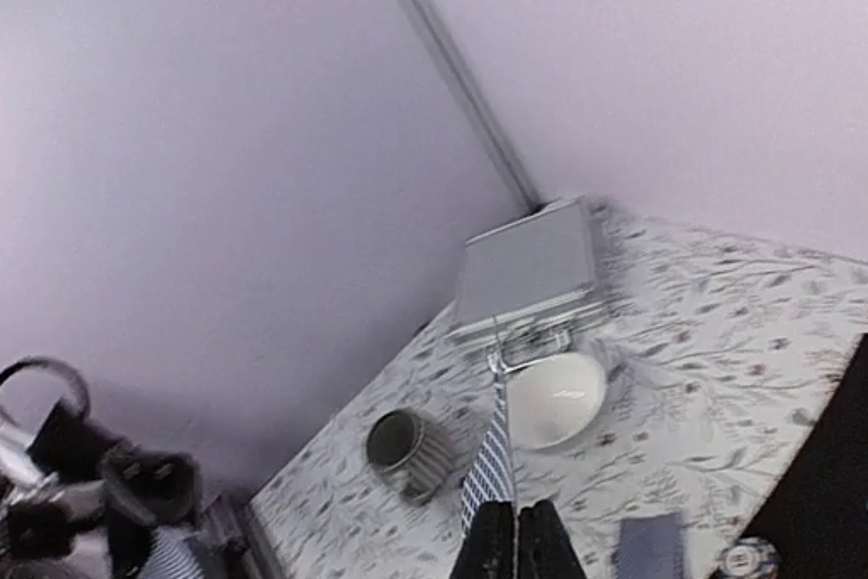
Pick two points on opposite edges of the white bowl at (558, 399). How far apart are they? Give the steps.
True span ≈ 9.6 cm
Opposite edges: (545, 357), (566, 441)
Apparent span = √((566 - 545)² + (441 - 357)²) = 87 px
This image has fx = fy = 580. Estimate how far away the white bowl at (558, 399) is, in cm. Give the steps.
Distance = focal length × true span / apparent span = 580 × 9.6 / 87 = 64.0 cm
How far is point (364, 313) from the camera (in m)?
0.891
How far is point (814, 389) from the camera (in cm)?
50.5
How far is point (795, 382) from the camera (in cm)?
52.2
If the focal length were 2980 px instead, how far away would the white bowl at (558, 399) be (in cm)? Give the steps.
Distance = focal length × true span / apparent span = 2980 × 9.6 / 87 = 328.8 cm
